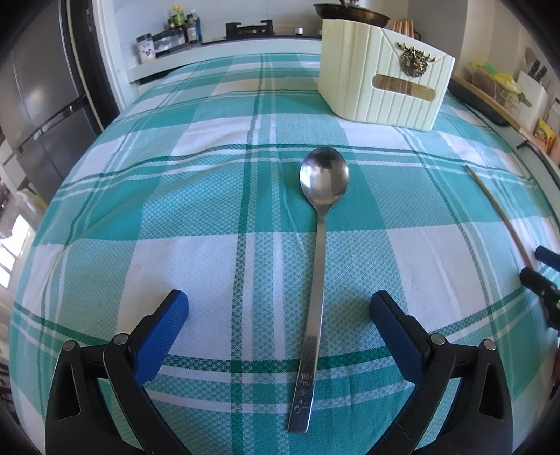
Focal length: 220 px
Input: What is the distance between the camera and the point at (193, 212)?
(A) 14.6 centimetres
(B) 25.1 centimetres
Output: A
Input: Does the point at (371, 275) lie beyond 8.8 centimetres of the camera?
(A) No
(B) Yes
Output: B
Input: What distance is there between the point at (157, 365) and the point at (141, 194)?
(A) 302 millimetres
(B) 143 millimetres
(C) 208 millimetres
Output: B
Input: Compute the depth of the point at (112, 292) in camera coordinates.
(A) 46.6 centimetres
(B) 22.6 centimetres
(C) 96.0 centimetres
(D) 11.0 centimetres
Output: D
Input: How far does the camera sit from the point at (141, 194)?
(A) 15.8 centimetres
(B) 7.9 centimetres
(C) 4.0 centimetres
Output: A
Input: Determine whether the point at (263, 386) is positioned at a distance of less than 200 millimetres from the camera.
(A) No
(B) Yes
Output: B
